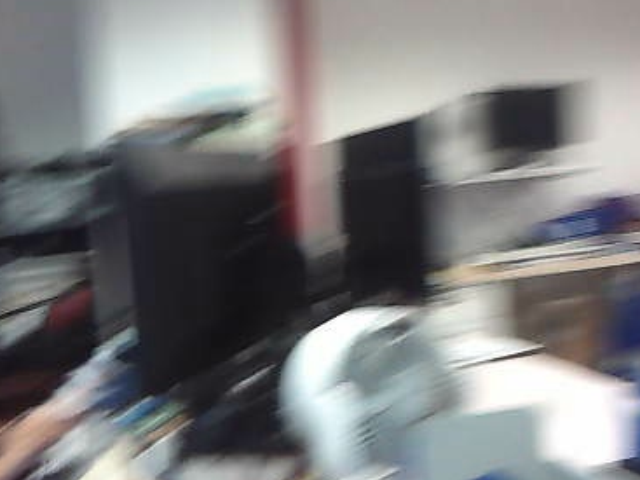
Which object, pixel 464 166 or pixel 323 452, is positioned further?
pixel 464 166

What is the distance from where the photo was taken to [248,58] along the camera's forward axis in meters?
3.44

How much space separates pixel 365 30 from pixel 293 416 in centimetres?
300.9

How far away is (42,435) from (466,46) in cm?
308.8

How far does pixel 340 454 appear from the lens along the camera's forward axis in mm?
1010

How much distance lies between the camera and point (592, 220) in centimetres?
391.7

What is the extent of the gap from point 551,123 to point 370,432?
10.699 feet

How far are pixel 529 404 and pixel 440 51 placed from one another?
10.798ft

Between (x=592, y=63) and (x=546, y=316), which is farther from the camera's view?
(x=592, y=63)

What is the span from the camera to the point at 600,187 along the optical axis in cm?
413.8

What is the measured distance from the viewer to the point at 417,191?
1435 millimetres

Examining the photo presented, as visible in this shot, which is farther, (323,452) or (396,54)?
(396,54)

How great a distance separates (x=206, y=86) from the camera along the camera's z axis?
3.38 meters

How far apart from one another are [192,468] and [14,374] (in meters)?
1.54

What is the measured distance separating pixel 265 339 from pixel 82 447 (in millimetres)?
413

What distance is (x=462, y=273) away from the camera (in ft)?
11.32

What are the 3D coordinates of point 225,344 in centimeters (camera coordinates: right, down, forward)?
(-15.1, 16.7, 126.9)

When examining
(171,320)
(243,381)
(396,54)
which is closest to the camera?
(171,320)

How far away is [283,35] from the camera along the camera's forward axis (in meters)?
3.63

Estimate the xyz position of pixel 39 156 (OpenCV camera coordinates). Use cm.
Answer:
(-120.6, -35.9, 334.0)

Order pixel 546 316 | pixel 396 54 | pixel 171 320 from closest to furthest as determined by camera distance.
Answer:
1. pixel 171 320
2. pixel 546 316
3. pixel 396 54

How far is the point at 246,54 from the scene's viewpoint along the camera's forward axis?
11.299 ft

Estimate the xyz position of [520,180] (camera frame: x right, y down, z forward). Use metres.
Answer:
(0.998, -0.298, 4.012)
